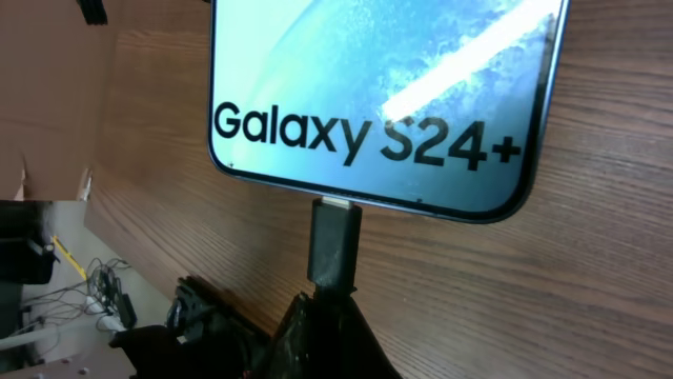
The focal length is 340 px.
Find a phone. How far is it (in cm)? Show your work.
Position in the image: (380, 95)
Edge pixels: (209, 111), (547, 111)
Size in the image = 547 − 209 = 338 px
Physical size ≈ 7.1 cm
Distance = focal length × physical size ÷ size in the image = 340 × 7.1 ÷ 338 = 7.1 cm
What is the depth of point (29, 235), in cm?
297.7
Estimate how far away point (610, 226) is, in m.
0.25
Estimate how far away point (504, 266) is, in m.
0.29
